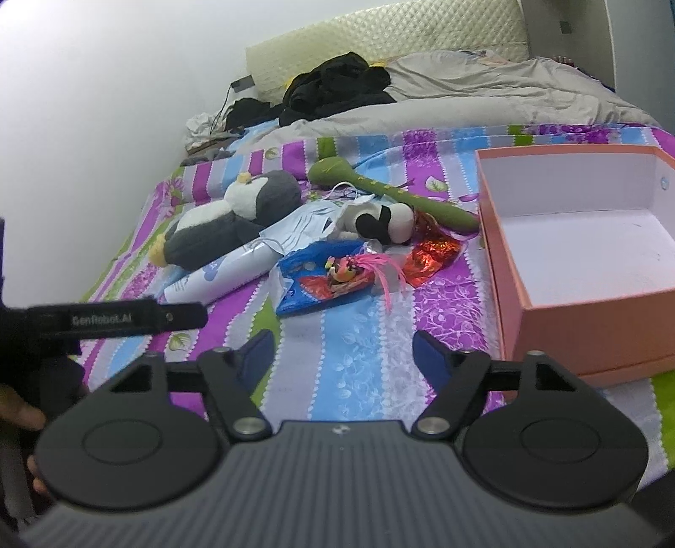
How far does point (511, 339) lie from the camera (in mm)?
205

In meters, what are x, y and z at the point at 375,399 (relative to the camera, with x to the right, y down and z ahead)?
(0.031, 0.132, 0.276)

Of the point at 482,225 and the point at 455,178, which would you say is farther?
the point at 455,178

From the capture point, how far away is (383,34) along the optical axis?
1.530 meters

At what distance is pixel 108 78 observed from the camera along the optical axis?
3.507 ft

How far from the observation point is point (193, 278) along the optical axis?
0.462 metres

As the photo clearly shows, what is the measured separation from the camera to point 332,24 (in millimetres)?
1530

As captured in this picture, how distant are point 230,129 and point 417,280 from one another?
1772mm

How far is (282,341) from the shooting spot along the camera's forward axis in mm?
371

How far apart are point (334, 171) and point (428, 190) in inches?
8.67

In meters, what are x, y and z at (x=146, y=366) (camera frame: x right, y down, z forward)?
(-0.056, 0.030, 0.072)

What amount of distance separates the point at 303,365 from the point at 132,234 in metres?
0.887

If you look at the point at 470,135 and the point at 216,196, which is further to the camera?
the point at 216,196

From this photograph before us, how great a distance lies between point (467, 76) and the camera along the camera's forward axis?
88.2 centimetres

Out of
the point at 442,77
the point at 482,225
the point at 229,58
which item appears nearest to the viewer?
the point at 482,225

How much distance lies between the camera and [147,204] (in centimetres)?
92.4

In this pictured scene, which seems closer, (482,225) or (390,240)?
(482,225)

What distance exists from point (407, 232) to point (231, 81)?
6.761 ft

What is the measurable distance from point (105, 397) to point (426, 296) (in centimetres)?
34.9

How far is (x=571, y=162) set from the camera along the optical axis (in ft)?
1.156

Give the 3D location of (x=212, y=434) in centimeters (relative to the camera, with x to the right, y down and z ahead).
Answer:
(-2.5, 3.4, 5.0)

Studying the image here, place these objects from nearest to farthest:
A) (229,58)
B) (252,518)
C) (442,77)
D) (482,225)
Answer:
(252,518) → (482,225) → (442,77) → (229,58)

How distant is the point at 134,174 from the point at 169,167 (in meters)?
0.301
